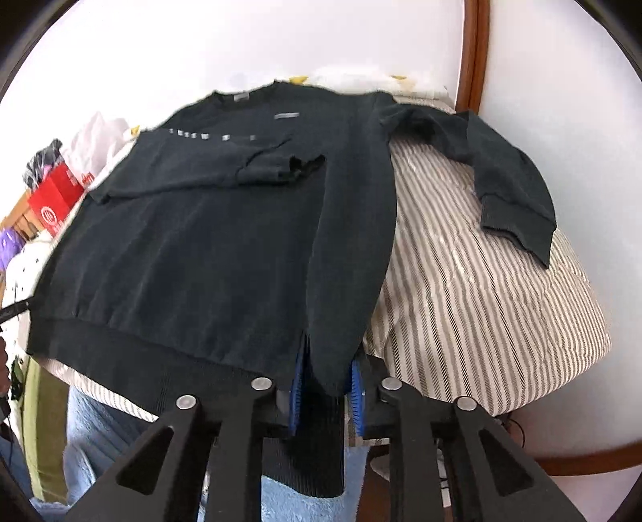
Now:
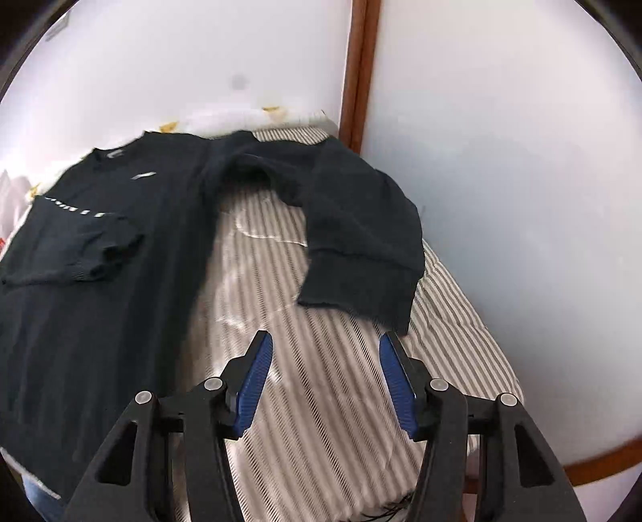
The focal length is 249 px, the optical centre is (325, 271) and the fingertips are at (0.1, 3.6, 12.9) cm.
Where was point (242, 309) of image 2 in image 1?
[437, 227]
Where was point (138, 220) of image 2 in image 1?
[304, 145]
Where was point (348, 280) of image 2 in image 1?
[515, 218]
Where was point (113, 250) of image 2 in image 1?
[296, 160]
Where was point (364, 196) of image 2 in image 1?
[511, 161]
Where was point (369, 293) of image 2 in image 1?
[530, 229]
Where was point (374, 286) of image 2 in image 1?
[532, 225]
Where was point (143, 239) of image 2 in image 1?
[324, 158]
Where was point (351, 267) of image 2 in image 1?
[515, 209]
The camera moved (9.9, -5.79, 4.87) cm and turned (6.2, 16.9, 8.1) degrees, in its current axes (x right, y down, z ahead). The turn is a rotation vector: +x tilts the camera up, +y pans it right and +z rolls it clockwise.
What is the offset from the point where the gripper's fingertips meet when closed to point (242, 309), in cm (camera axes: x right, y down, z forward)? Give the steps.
Same point in image 1: (437, 227)
Lens distortion: too large to triangulate
Depth by eye ≈ 19.2 cm
Right of the camera ≈ -6.6 cm
Down from the camera ≈ 3.1 cm
From the fingertips = (right, down, depth) - fingertips = (-6.6, 3.1, 19.2) - (0.1, 3.6, 12.9) = (-6.7, -0.5, 6.3) cm
Between the fingers? no
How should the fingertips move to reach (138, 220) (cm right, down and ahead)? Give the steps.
Same point in image 1: (304, 145)
Lens distortion: too large to triangulate
Depth by eye ≈ 22.8 cm
Right of the camera ≈ -22.0 cm
Down from the camera ≈ -5.9 cm
From the fingertips = (right, down, depth) - fingertips = (-22.0, -5.9, 22.8) - (0.1, 3.6, 12.9) = (-22.1, -9.5, 9.9) cm
Between the fingers? no
